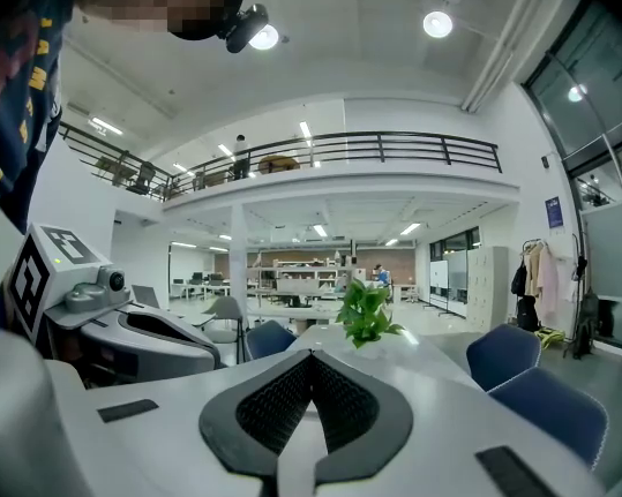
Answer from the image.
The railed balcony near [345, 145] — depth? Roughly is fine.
122 inches.
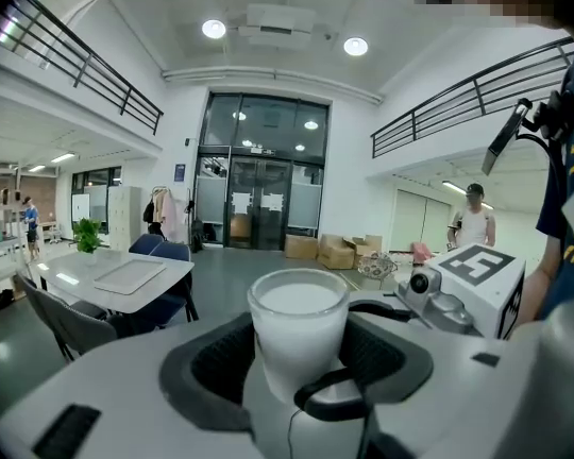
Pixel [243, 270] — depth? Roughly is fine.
121 inches.
